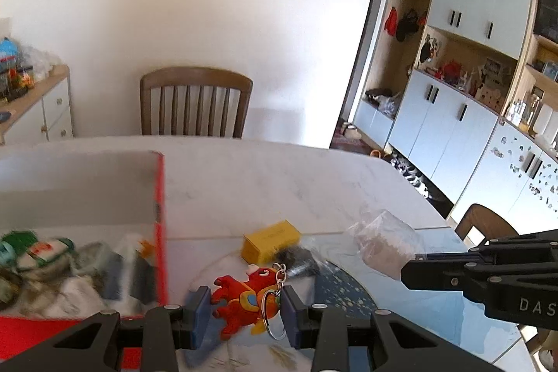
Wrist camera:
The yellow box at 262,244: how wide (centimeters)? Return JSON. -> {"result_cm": 3.5}
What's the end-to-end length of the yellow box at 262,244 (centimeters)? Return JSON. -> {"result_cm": 8.1}
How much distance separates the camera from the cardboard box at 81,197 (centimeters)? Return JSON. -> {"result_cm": 33.3}
